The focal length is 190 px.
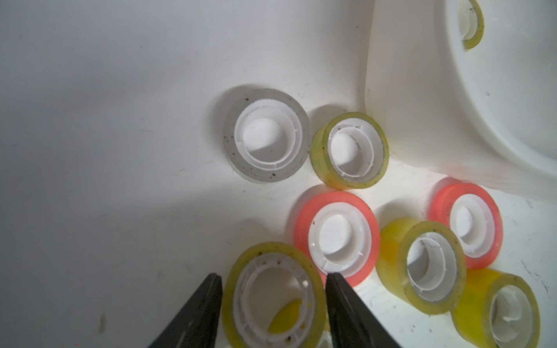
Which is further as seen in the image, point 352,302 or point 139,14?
point 139,14

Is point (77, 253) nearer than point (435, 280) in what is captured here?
Yes

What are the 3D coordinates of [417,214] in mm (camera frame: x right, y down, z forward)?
(99, 29, 136)

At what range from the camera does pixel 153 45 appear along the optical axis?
11.2 cm

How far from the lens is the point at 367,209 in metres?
0.119

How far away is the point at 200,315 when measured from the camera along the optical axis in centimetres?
6.9

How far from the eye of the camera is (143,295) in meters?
0.097

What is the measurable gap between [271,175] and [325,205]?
0.038 m

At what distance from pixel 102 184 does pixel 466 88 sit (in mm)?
159

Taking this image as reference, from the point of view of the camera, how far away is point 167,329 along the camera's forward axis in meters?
0.063

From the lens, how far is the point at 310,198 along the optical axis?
0.395 feet

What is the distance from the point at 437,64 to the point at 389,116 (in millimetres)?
38

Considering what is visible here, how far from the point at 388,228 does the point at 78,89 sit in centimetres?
19.2

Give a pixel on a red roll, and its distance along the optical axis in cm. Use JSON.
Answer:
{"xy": [336, 199], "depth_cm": 11.5}

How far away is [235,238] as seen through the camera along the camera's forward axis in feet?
0.357

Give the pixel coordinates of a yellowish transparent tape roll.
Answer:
[273,248]

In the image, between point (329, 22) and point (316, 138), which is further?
point (329, 22)

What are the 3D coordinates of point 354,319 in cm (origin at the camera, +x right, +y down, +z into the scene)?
(2.7, 4.7, 6.6)

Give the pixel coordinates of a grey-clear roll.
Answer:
(267, 135)

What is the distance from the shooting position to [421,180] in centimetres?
13.9
